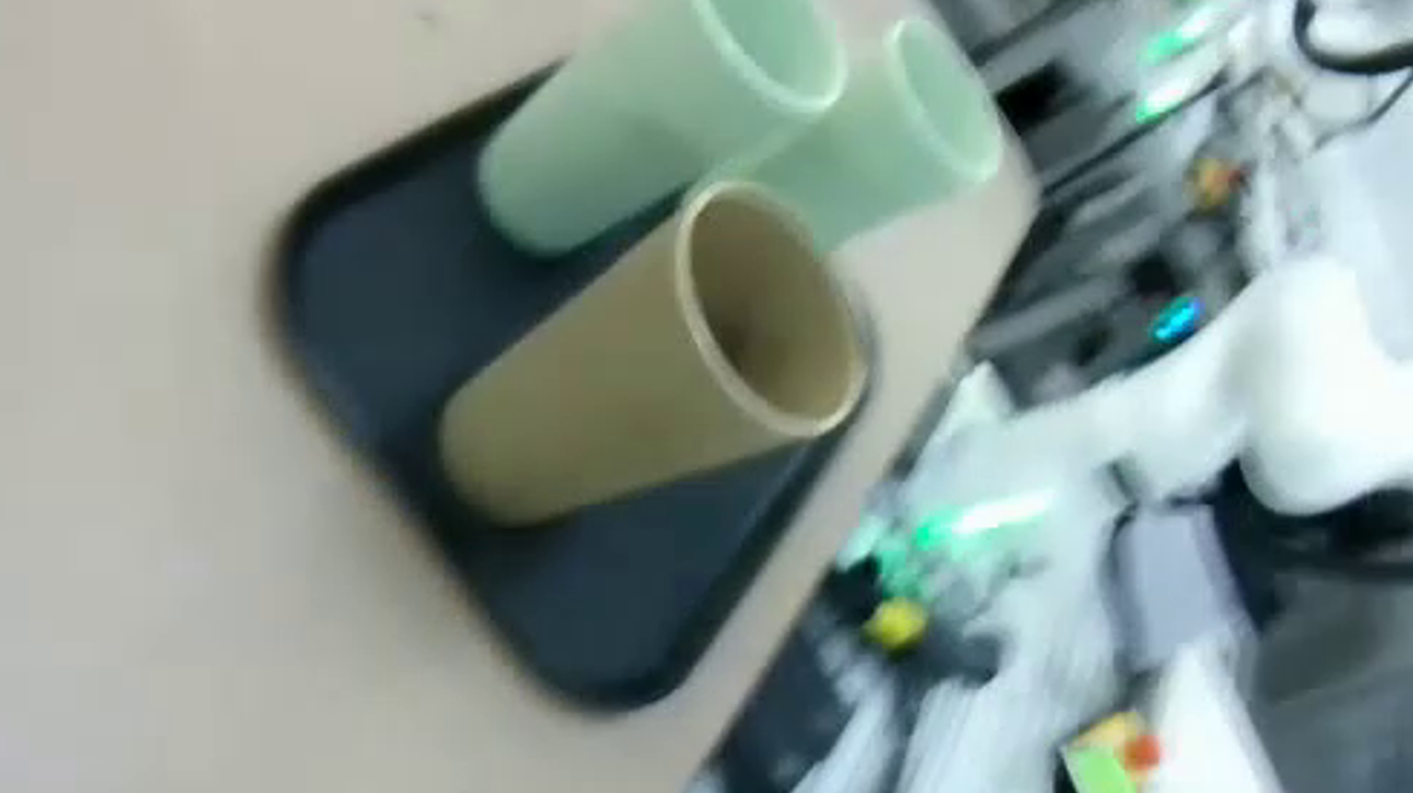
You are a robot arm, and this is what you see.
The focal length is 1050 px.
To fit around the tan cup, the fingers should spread 2.9 inches.
